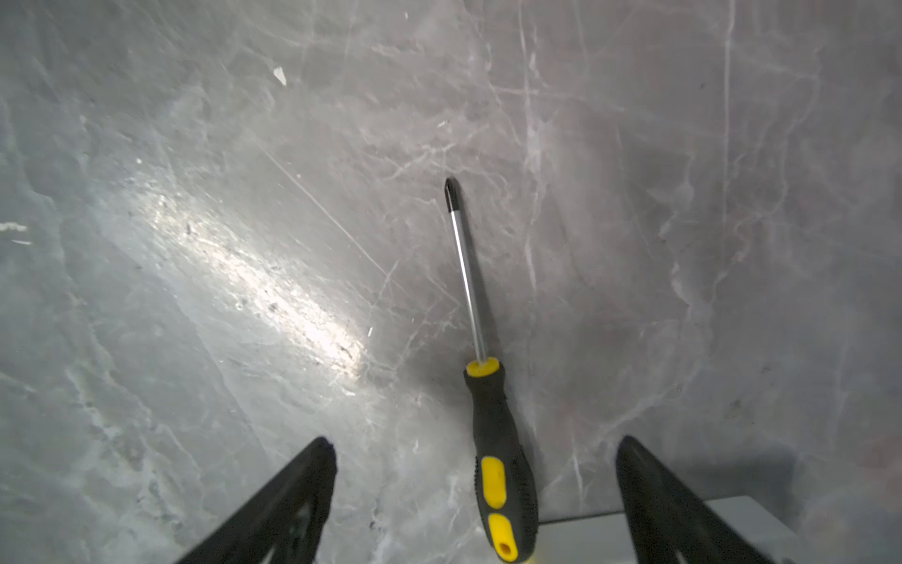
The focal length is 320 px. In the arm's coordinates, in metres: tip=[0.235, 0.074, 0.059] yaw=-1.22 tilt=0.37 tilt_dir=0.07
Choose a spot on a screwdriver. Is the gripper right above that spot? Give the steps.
Screwdriver: pixel (505, 482)
Where the gripper would land: (454, 377)
Gap right in the image ≈ 0.019 m
Gap up in the image ≈ -0.035 m
Image right, in the arm's axes = (cos(yaw), sin(yaw)) = (cos(-1.22), sin(-1.22)) = (0.344, -0.939)
Image up, in the arm's axes = (-sin(yaw), cos(yaw)) = (0.939, 0.344)
Move = gap right × image right + gap up × image up = 0.019 × (0.344, -0.939) + (-0.035) × (0.939, 0.344) = (-0.026, -0.030) m
Target = tip + move = (0.235, 0.074) + (-0.026, -0.030) = (0.209, 0.044) m
Length of the move = √((-0.026)² + (-0.030)²) = 0.040 m
Lined up (within 0.02 m)? 0.040 ≥ 0.02, so no
